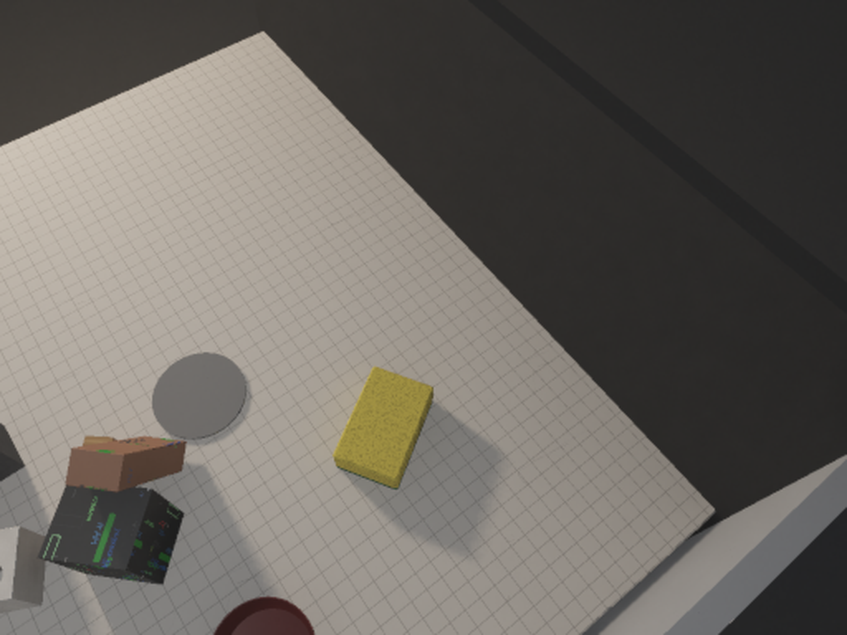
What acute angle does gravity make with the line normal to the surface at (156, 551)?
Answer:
About 90°.
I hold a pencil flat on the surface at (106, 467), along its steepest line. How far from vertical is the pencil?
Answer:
About 67°.
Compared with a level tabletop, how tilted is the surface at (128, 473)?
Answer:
About 88°.
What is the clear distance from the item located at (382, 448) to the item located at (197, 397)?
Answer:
About 11.8 cm.
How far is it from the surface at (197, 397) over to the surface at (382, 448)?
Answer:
About 21.3 cm.
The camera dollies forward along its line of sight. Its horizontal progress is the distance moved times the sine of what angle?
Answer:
About 29°.
